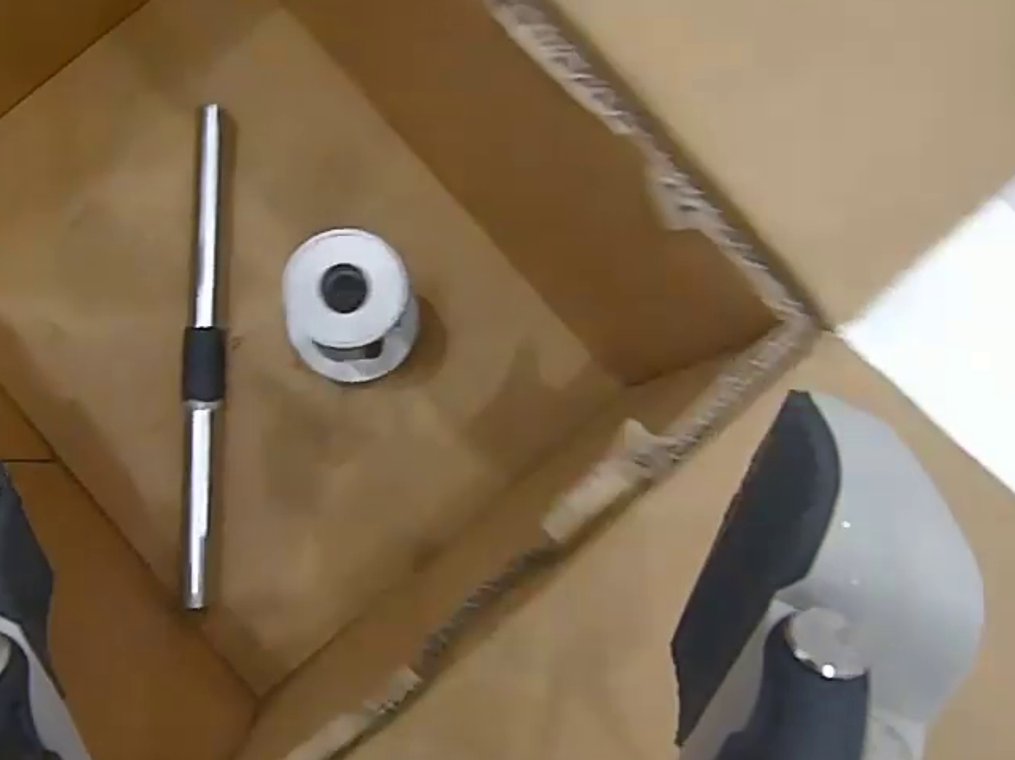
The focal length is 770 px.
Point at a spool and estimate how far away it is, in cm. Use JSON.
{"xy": [350, 309], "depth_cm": 29.5}
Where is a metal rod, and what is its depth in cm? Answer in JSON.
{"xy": [209, 333], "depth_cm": 33.8}
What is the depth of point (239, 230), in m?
0.35
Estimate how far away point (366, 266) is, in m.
0.29
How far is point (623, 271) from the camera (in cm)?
26.2
